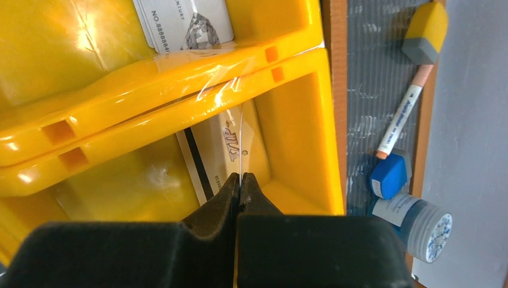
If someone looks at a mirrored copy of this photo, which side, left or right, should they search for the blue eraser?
Left
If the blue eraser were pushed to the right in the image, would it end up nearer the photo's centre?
No
